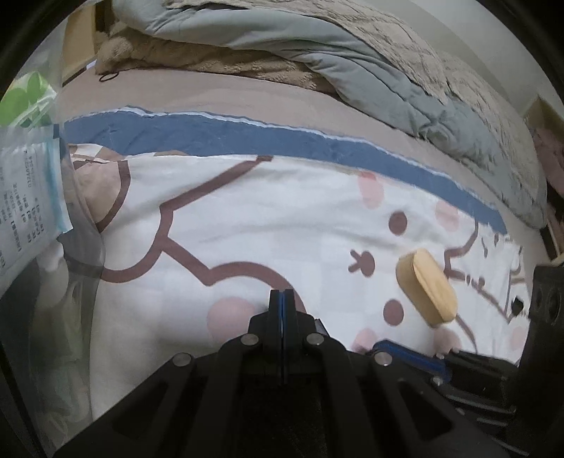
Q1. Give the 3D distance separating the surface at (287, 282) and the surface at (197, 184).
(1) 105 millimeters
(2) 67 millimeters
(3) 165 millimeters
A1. 1

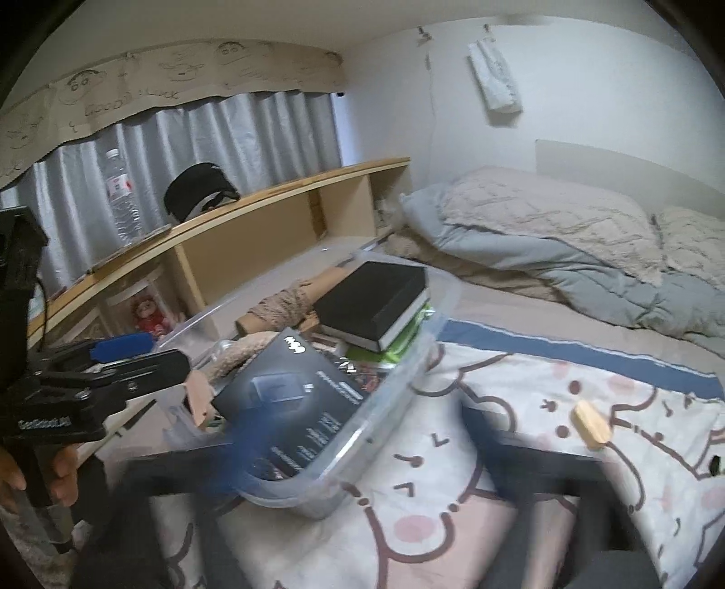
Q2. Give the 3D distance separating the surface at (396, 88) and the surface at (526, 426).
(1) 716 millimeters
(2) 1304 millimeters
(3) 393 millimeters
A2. 2

